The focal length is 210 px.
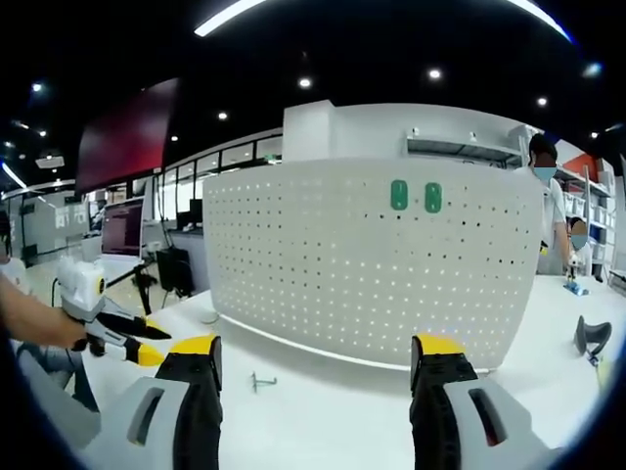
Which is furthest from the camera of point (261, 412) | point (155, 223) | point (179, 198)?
point (179, 198)

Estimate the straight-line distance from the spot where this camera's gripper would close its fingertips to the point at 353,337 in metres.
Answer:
0.26

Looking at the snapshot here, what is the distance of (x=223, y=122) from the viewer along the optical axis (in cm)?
351.5

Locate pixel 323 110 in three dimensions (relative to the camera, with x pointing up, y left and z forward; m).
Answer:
(1.812, -0.098, 2.419)

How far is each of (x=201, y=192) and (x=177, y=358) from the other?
5.38 meters

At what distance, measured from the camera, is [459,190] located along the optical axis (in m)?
0.24

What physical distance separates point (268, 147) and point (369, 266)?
393.8 cm

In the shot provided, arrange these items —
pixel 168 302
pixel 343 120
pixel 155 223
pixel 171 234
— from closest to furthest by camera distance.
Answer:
pixel 168 302 → pixel 171 234 → pixel 343 120 → pixel 155 223

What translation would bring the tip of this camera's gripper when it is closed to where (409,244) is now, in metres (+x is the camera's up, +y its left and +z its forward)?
(0.053, -0.128, 0.159)

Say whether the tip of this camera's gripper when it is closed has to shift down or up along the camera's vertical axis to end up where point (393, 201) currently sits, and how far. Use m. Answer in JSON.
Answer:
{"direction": "up", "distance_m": 0.116}

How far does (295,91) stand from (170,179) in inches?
187.35

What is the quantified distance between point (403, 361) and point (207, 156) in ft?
17.93

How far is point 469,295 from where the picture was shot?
255mm

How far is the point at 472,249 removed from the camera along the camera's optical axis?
0.25m

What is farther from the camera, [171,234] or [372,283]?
[171,234]

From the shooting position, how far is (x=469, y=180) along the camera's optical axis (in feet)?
0.76

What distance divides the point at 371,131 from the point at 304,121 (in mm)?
930

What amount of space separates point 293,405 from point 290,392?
32mm

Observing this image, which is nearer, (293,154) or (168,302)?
(168,302)

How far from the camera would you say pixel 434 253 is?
0.27 meters

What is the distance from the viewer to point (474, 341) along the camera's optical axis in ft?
0.84

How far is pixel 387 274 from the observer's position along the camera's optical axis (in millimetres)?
308

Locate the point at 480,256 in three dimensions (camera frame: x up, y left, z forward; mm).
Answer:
(-20, -250, 241)

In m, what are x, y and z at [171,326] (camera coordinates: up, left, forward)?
(-0.221, 0.379, 0.414)

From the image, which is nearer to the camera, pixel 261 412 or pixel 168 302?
pixel 261 412

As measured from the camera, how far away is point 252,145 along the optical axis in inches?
147.95

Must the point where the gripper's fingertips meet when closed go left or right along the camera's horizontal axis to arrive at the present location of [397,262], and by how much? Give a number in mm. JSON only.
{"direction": "right", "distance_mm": 113}
